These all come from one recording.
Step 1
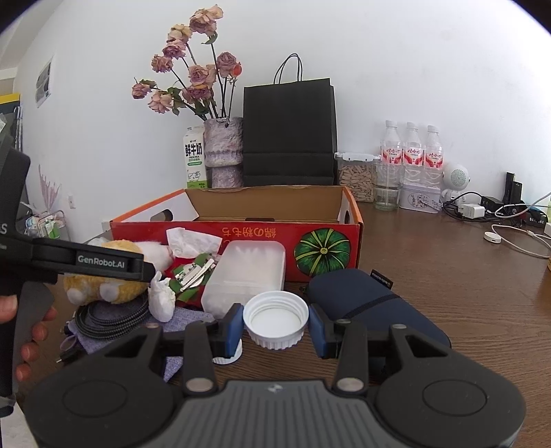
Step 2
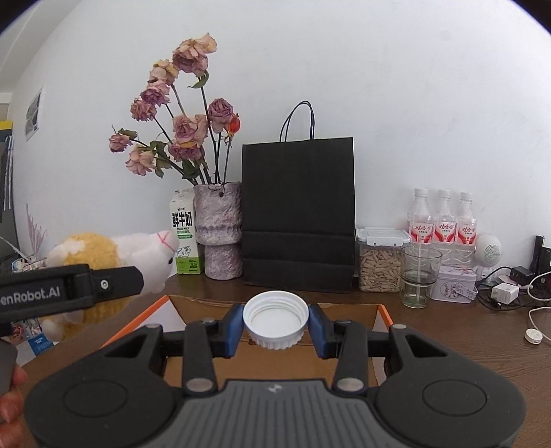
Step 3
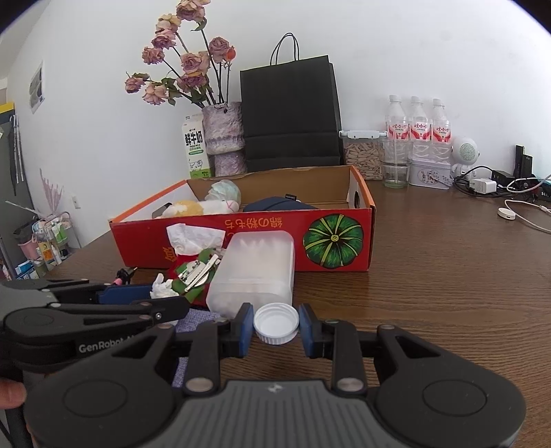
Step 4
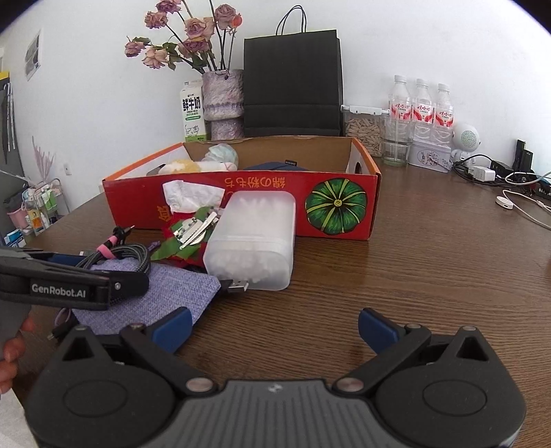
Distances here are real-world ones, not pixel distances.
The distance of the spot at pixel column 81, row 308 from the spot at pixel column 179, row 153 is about 39.1 cm.
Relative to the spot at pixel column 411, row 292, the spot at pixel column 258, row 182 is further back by 4.9 cm.
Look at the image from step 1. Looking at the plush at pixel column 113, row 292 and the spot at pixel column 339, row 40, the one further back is the spot at pixel column 339, row 40.
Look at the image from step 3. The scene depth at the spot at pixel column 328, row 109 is 54.1 cm.
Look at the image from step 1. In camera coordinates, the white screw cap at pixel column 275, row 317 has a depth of 13.3 cm.
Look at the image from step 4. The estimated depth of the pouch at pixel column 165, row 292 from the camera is 18.2 cm.
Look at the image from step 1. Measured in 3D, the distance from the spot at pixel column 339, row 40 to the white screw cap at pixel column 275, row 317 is 80.5 cm.
